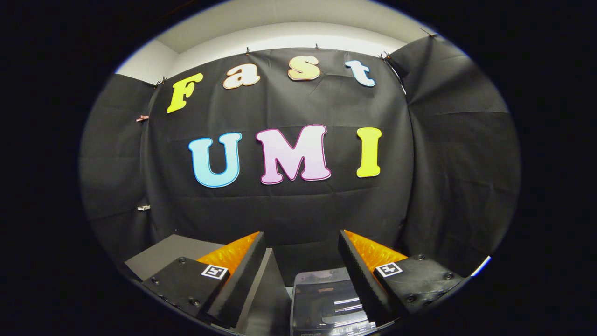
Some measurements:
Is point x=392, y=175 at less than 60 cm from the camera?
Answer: No.
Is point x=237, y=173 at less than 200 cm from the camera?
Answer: Yes.
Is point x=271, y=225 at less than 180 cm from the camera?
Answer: Yes.
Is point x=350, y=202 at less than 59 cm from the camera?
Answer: No.
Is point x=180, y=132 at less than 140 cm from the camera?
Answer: Yes.
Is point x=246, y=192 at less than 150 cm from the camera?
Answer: Yes.
